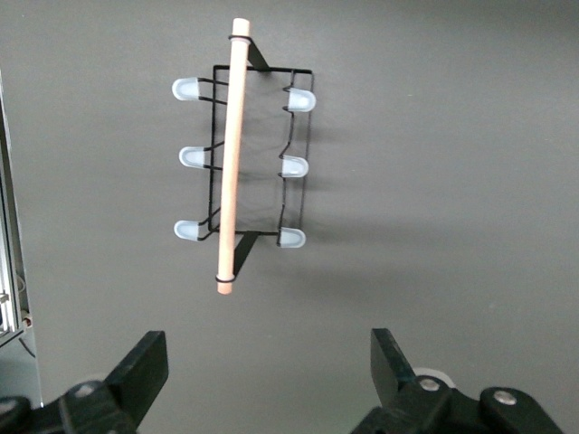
I'd like the distance from the camera to the spot at x=488, y=248.

50.9 centimeters

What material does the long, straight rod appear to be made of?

Light-coloured wood

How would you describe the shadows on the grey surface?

The shadows on the grey surface are soft and faint.

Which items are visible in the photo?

The photo shows a black wire rack with white tips and a pale rod, two black gripper fingers, a grey surface, and part of a metallic frame at the left edge.

